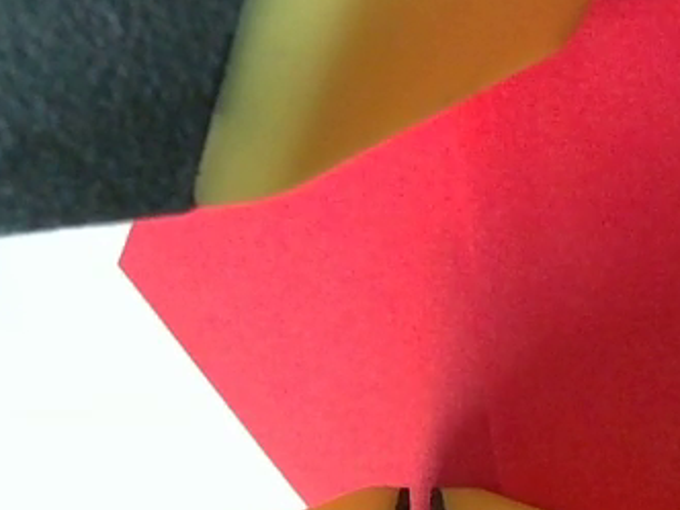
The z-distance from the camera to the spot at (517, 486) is 3.5 in.
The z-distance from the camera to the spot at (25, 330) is 6.2 in.
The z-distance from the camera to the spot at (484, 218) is 3.3 in.
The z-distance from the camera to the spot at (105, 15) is 1.5 in.
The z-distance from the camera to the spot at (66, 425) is 6.1 in.
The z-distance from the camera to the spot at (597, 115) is 2.9 in.
